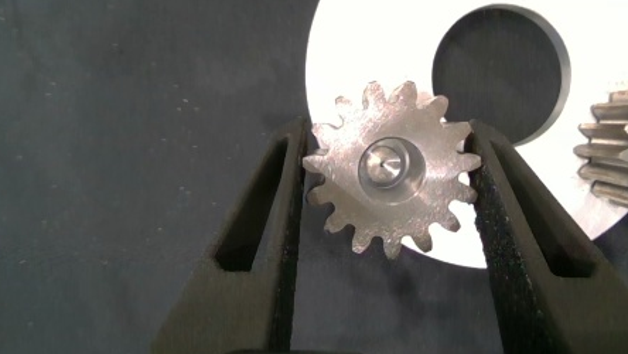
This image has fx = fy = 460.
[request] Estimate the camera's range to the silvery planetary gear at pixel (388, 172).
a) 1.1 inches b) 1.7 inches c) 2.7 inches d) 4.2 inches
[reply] d) 4.2 inches
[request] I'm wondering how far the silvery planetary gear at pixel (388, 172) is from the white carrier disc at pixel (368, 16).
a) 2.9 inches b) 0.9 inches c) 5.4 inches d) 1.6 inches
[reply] a) 2.9 inches
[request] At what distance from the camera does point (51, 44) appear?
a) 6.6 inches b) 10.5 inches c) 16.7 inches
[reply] a) 6.6 inches
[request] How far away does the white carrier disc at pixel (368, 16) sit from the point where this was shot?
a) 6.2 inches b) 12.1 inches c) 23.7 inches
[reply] a) 6.2 inches
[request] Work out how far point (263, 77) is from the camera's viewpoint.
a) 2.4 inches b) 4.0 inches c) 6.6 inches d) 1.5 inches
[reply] c) 6.6 inches
